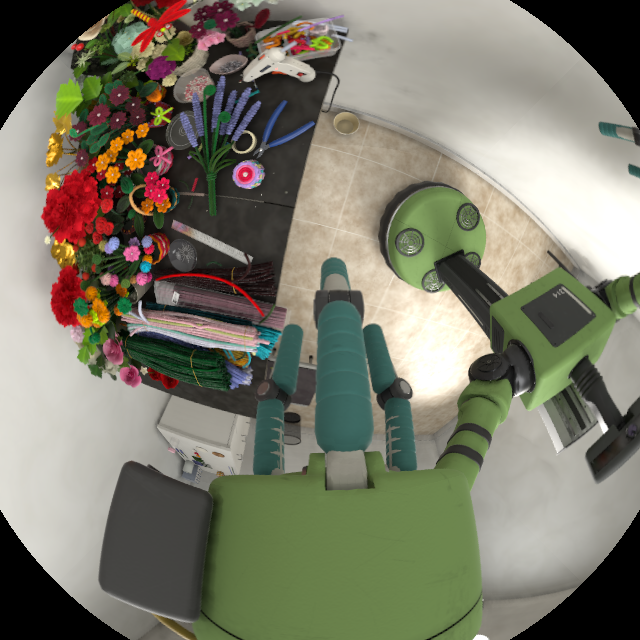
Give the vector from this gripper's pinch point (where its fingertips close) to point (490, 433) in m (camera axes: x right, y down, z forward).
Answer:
(0.249, 0.169, 0.107)

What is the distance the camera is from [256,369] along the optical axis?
0.66 metres

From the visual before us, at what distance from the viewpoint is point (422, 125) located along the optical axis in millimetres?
591

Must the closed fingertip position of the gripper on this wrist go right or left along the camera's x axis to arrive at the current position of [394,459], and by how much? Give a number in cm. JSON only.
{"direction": "right", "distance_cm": 2.3}

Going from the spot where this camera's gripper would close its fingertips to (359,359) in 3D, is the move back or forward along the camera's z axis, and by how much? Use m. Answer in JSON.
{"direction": "back", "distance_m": 0.076}

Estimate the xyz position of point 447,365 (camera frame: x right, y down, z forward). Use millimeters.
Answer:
(1120, 400, 1725)

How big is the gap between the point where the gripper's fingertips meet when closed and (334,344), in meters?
0.07

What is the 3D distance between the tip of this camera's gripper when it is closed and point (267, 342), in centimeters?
34.8

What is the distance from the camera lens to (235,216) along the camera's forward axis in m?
0.39

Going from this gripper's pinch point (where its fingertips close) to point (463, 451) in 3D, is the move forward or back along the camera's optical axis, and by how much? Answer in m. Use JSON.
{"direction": "forward", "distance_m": 0.091}

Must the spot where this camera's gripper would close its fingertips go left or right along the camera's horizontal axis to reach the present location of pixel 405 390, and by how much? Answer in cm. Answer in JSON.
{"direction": "right", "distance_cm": 3.6}

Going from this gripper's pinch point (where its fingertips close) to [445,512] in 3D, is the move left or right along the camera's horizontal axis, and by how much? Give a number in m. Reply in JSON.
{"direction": "right", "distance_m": 0.016}

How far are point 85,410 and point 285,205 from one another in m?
0.94

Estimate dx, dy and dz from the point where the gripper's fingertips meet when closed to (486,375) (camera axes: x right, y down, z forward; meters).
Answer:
(0.295, 0.099, 0.190)

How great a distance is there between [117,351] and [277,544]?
682 millimetres

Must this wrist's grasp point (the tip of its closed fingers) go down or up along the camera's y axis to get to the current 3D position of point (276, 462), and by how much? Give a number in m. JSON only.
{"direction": "down", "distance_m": 0.057}

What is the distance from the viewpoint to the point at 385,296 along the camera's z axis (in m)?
1.34

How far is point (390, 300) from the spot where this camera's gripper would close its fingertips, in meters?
1.31

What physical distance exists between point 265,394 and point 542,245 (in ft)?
6.50

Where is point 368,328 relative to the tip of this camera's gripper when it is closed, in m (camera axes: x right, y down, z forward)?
(0.023, 0.003, 0.010)
